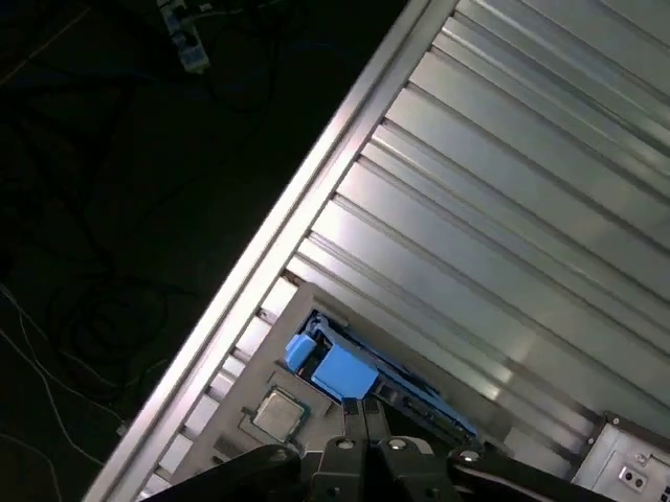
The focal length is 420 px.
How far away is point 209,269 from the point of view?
118.8cm

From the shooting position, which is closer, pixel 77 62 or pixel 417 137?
pixel 417 137

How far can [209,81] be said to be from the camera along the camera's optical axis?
120.3 cm

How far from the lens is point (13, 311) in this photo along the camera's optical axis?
1.176 metres

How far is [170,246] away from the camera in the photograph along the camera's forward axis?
1186 millimetres

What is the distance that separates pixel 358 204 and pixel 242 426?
209 millimetres

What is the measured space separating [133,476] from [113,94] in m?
1.162

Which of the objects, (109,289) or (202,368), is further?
(109,289)

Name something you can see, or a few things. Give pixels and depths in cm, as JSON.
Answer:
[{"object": "grey fixture", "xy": [247, 389], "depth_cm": 34.2}, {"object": "worktop", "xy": [503, 209], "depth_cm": 36.5}, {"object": "ribbed table", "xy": [523, 209], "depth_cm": 36.6}, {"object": "disk", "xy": [344, 371], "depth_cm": 19.7}]

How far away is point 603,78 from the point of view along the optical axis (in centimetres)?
37.3

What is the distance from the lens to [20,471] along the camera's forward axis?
3.844 feet

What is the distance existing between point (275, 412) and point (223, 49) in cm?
117.7

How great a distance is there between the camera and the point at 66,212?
1179mm

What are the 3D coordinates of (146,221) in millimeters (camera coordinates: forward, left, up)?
(1185, 544, 101)

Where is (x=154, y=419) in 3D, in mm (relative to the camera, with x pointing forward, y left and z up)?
(349, 154, -139)

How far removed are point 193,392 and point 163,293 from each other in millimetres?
911

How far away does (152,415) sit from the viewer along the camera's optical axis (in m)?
0.349

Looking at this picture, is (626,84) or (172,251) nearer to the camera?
(626,84)
